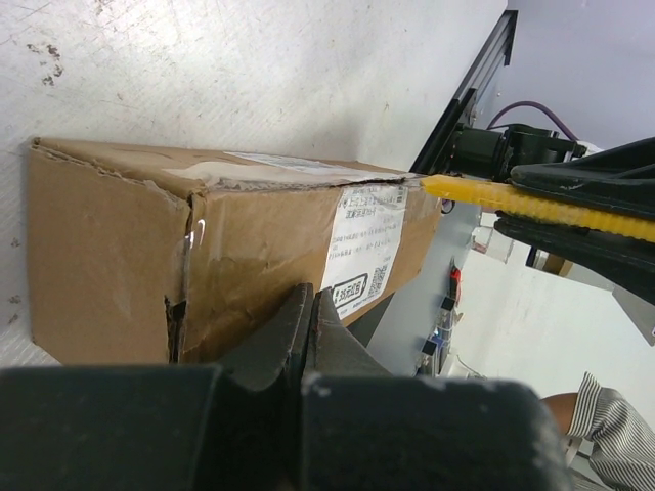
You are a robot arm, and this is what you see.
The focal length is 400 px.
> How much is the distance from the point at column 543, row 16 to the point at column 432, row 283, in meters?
0.476 m
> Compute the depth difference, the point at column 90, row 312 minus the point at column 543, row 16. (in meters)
-0.526 m
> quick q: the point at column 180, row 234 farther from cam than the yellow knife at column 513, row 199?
no
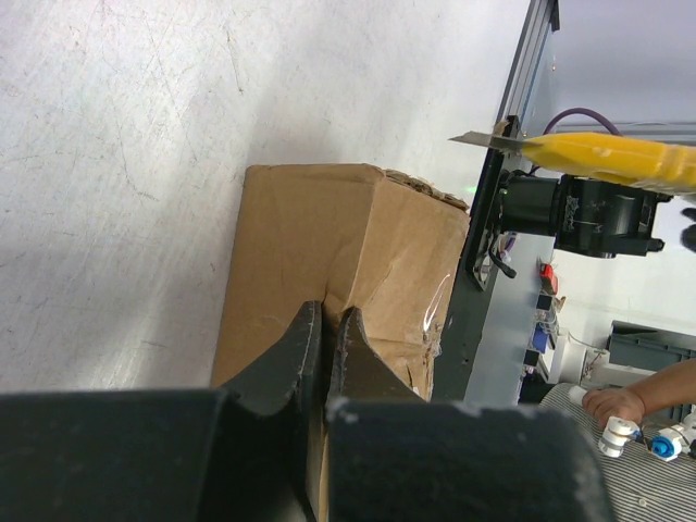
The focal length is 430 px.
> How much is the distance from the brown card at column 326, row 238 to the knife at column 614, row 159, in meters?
0.089 m
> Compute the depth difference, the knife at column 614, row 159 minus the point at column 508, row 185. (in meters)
-0.348 m
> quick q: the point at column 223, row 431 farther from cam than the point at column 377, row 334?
no
